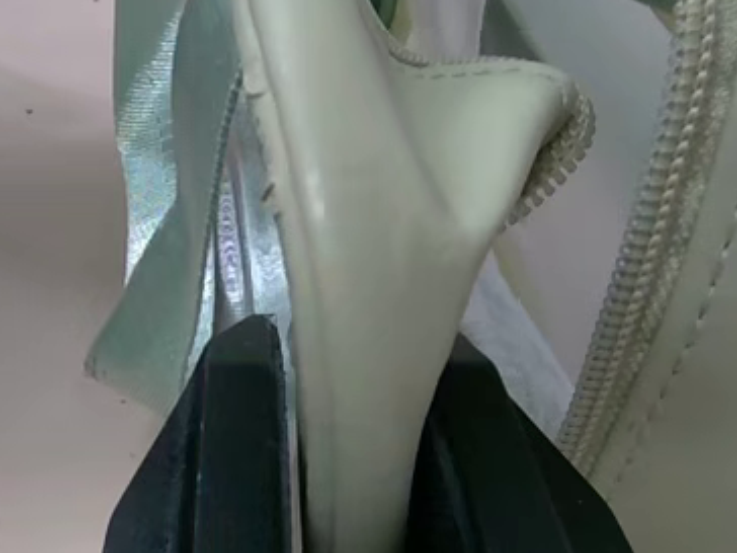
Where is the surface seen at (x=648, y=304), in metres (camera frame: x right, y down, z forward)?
(0.024, 0.002, 0.074)

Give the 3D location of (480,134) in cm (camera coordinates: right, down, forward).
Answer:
(1.0, -1.2, 7.2)

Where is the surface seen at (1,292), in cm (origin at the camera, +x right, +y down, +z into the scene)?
(-11.1, 0.5, 23.1)

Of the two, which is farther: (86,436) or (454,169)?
(86,436)

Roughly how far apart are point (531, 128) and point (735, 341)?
2.7 cm

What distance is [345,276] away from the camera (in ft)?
0.209

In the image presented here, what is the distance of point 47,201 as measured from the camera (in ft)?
0.862

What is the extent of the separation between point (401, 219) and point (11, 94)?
0.937 feet

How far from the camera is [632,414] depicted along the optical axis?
80 mm

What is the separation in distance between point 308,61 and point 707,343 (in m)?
0.044

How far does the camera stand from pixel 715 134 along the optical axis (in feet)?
0.231

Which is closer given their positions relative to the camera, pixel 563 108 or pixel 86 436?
pixel 563 108

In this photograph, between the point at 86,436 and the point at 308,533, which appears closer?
the point at 308,533

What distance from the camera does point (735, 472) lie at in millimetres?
87

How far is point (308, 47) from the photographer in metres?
0.071

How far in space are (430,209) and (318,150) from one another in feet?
0.034

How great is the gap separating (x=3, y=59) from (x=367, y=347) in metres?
0.311

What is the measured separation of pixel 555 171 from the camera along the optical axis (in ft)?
0.252

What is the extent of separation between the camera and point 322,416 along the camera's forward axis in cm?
6.5

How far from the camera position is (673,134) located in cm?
7.2

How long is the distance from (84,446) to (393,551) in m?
0.154
